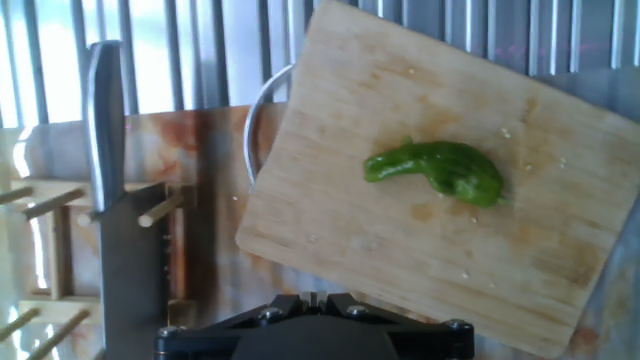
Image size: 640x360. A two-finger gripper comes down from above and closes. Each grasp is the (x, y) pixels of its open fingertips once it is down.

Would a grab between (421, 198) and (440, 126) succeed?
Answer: Yes

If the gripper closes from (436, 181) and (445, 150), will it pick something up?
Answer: No

